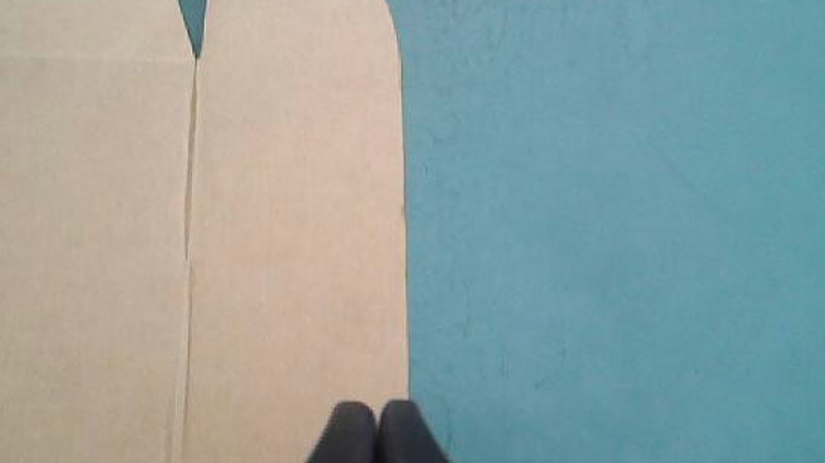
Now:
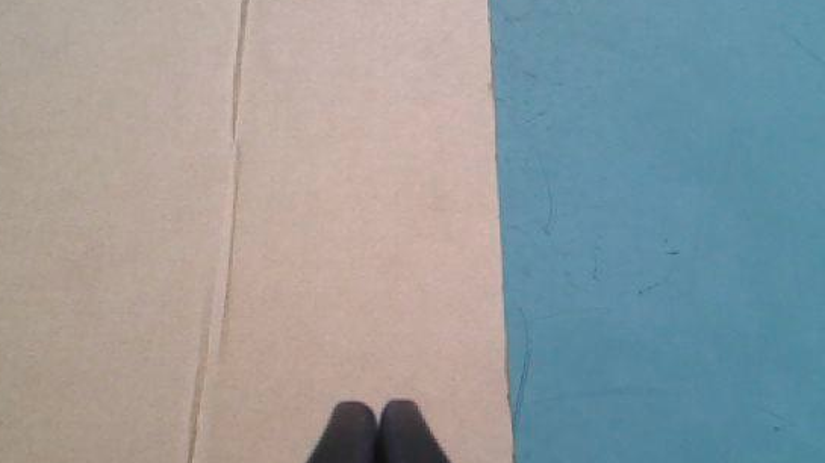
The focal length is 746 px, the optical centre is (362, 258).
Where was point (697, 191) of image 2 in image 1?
[582, 298]
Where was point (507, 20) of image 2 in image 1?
[438, 141]
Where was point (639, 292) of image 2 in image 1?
[535, 385]
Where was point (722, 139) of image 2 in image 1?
[605, 253]
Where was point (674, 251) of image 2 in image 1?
[562, 350]
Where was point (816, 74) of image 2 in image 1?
[682, 194]
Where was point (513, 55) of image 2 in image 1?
[442, 174]
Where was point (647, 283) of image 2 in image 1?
[541, 377]
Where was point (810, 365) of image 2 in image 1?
[657, 442]
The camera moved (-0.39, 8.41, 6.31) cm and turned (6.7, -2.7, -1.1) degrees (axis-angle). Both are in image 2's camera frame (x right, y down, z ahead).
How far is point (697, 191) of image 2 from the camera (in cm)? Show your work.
Same point in image 1: (582, 298)
Lens distortion: small
Corrected for the turn = (582, 298) rotated by (-6.7, 2.7, 1.1) degrees = (622, 392)
Parallax in y = 392 − 191 = 201 px
Pixels from centre = 392 − 258 = 134 px
Depth = (focal length × move down − pixels from centre × move ahead) / parallax = (746 × 8.41 − 134 × 6.31) / 201 = (6273.86 − 845.54) / 201 = 5428.32 / 201 = 27.0 cm
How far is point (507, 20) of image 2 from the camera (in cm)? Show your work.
Same point in image 1: (438, 141)
Lens distortion: small
Corrected for the turn = (438, 141) rotated by (-6.7, 2.7, 1.1) degrees = (474, 231)
Parallax in y = 231 − 20 = 211 px
Pixels from centre = 231 − 258 = -27 px
Depth = (focal length × move down − pixels from centre × move ahead) / parallax = (746 × 8.41 − (-27) × 6.31) / 211 = (6273.86 − (-170.37)) / 211 = 6444.23 / 211 = 30.5 cm
